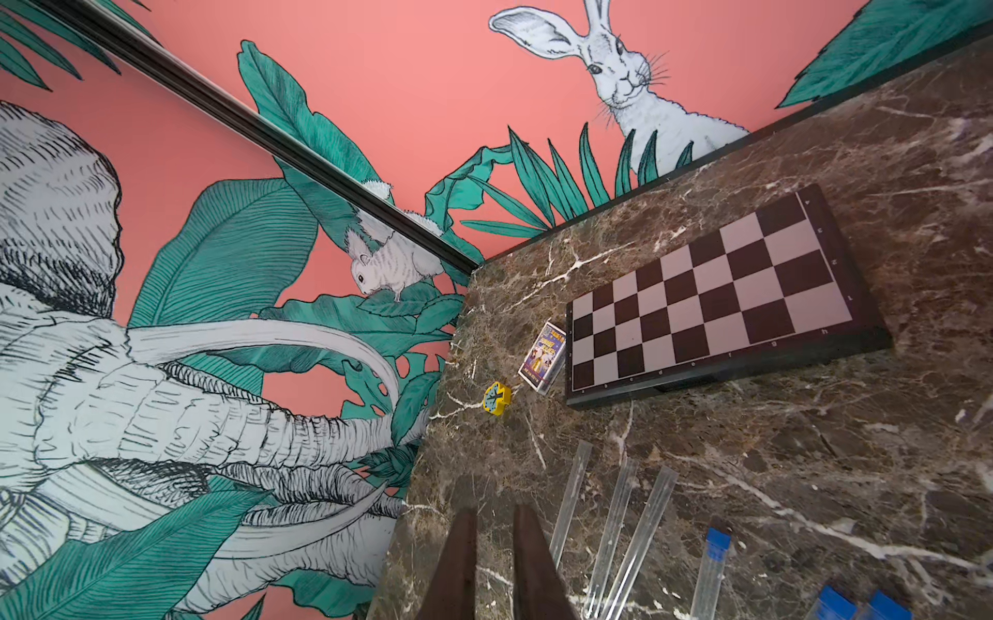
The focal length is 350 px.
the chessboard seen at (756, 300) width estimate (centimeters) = 14.3
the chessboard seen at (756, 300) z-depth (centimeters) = 30.8
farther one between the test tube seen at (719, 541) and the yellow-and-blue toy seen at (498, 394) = yellow-and-blue toy
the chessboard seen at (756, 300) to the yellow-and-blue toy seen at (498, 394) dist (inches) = 14.6
